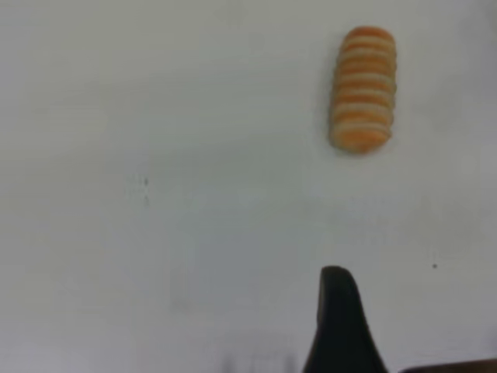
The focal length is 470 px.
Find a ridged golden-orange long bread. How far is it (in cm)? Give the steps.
Location: (365, 87)
Endpoints: (333, 86), (394, 92)
Size in pixels = sqrt((394 - 333)^2 + (92 - 86)^2) = 61 px
Actual size: about 6.2 cm
Distance = focal length * actual size / size in pixels = 470 * 6.2 / 61 = 47.8 cm
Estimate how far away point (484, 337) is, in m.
0.44
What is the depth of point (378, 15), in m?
0.56
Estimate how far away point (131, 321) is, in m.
0.45
